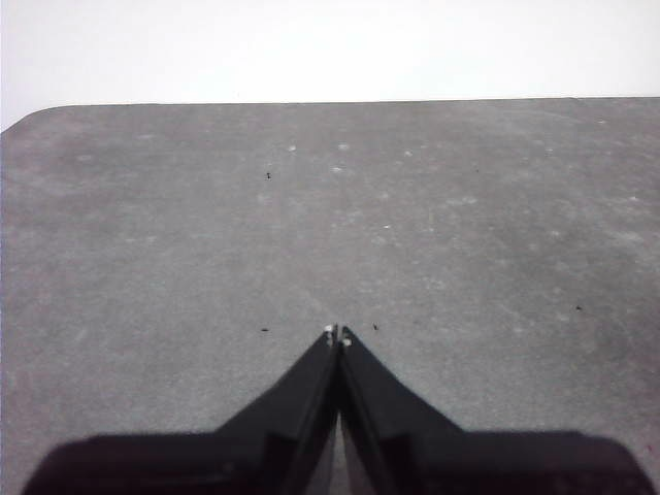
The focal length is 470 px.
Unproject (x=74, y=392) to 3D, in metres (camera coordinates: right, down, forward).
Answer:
(-0.147, 0.081, 0.263)

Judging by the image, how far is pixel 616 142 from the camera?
2.025 feet

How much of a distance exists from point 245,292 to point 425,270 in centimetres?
13.9

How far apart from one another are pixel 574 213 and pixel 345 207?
22.0 centimetres

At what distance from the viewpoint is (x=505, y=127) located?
2.170 feet

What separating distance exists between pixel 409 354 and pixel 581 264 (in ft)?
0.60

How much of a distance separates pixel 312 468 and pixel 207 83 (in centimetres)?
71.2

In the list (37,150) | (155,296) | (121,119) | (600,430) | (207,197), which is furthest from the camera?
(121,119)

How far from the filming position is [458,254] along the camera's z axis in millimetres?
390

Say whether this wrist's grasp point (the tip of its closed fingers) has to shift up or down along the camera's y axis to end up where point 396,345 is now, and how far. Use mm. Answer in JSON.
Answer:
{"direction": "down", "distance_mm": 35}

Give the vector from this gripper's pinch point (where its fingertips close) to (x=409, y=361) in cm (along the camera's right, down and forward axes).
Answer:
(4.4, 4.3, 15.5)

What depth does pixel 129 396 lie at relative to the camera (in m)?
0.26

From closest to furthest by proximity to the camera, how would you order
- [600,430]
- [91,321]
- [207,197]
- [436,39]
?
[600,430], [91,321], [207,197], [436,39]

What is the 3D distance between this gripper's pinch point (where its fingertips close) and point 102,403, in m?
0.19

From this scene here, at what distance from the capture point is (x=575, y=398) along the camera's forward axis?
0.27 m

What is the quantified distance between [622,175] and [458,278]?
30.5 cm

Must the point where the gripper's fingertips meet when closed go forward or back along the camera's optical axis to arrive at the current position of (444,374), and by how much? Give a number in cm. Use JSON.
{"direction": "forward", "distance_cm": 14.7}

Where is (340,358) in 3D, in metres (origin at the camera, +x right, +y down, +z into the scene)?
(0.001, 0.026, 0.111)

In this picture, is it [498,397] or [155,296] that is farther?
[155,296]

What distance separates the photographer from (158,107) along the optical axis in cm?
70.3

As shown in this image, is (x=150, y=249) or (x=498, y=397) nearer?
(x=498, y=397)

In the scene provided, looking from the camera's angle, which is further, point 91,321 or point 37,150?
point 37,150

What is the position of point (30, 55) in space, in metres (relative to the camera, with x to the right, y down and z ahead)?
(-0.433, -0.273, 0.661)

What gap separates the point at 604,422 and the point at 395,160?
1.212 ft

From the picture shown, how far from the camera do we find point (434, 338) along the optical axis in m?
0.30

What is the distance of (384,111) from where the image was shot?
2.335ft

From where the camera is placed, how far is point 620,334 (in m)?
0.31
